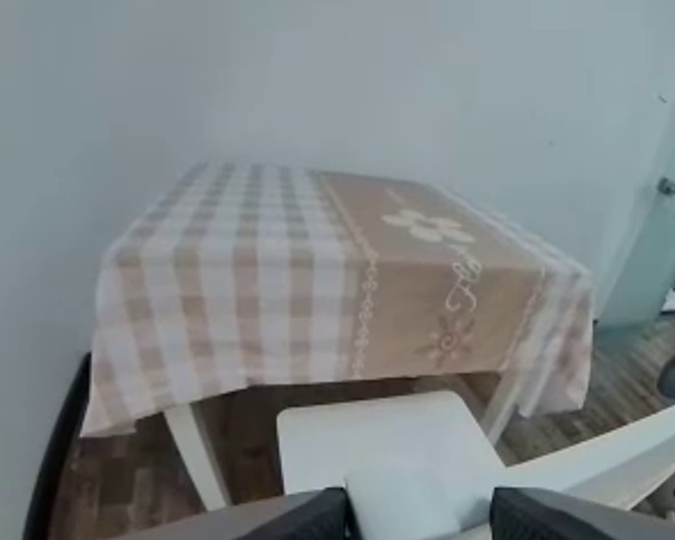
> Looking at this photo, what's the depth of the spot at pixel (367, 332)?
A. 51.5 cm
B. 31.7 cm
A
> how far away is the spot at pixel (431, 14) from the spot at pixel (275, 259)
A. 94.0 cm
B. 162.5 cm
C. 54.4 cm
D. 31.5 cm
A
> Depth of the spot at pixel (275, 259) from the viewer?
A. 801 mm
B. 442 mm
B
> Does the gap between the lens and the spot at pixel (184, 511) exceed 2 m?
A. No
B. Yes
A
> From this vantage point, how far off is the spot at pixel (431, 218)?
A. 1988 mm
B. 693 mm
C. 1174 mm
B
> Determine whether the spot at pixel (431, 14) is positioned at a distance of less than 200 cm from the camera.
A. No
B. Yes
B
